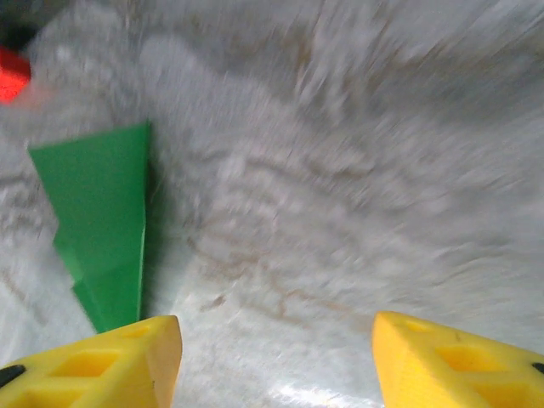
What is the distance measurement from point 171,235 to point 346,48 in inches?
6.82

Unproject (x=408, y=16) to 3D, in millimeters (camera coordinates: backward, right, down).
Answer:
(-171, 70, -98)

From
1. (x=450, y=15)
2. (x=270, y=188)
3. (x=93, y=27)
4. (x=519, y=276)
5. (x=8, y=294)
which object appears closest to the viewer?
(x=519, y=276)

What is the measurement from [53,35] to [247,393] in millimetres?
418

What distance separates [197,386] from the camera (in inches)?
8.85

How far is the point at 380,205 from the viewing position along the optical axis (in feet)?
0.562

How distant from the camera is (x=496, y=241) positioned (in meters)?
0.144

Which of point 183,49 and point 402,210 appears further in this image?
point 183,49

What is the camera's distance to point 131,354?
6.8 cm

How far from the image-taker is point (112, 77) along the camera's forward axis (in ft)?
0.996

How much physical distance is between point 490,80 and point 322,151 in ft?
0.281

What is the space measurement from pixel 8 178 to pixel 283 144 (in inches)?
15.20

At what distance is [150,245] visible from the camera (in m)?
0.259

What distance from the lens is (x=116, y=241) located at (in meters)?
0.242

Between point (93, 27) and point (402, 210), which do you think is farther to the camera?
point (93, 27)

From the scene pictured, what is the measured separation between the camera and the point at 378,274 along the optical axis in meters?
0.169

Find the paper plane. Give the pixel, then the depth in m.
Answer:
(102, 221), 0.238 m

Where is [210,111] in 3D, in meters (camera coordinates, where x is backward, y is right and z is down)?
(-0.237, -0.045, -0.066)
